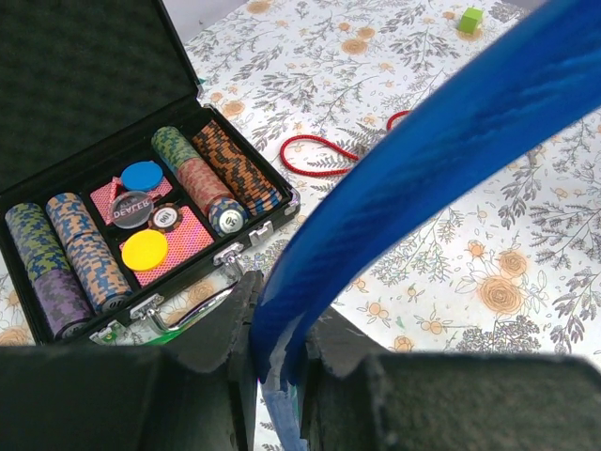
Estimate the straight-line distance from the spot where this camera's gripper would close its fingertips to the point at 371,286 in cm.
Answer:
29.4

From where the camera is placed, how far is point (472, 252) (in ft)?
1.46

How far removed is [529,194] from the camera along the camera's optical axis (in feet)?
1.58

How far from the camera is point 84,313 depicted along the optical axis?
0.38 metres

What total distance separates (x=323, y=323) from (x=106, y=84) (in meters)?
0.49

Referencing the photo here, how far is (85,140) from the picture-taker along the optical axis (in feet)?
1.59

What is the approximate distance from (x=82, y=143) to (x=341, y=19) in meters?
0.46

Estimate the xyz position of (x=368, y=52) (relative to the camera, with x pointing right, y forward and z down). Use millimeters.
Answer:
(105, 633, -269)

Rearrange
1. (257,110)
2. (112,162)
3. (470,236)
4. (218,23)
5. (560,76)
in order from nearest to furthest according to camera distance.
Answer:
(560,76)
(470,236)
(112,162)
(257,110)
(218,23)

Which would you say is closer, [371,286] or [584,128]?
[371,286]

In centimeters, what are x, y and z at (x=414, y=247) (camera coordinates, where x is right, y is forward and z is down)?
(12.5, 44.9, 2.4)

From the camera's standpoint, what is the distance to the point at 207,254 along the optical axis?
0.41 m

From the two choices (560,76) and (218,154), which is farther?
(218,154)

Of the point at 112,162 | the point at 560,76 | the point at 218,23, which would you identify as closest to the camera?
the point at 560,76

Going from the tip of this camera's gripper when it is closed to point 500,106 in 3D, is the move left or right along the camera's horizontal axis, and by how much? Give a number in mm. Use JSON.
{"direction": "right", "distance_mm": 32}

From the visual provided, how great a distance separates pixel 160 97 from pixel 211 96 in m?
0.10

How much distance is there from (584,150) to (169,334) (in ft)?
1.76

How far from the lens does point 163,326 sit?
39.8 centimetres

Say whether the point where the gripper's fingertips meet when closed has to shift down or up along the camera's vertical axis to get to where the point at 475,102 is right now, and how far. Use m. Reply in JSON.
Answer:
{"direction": "up", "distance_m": 0.035}

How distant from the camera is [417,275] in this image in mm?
432

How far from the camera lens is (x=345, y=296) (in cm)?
42.2

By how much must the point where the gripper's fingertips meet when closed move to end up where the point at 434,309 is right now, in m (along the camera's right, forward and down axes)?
(0.143, 0.262, 0.064)

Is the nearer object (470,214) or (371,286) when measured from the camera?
(371,286)

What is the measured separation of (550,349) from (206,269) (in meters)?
0.34

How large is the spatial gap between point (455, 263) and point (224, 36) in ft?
1.70

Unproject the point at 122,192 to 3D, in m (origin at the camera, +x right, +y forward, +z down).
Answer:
(-0.219, 0.486, -0.041)

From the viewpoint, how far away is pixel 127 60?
1.576 feet
